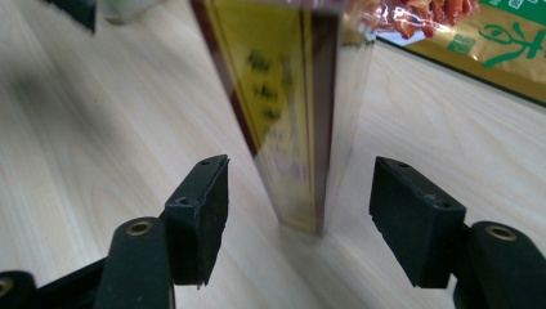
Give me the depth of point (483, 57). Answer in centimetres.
17.8 centimetres
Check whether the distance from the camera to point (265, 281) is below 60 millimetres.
no
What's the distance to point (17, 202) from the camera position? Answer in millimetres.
167 millimetres
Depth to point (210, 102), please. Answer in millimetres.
189 millimetres
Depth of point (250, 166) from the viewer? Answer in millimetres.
162 millimetres
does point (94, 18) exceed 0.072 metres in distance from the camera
yes
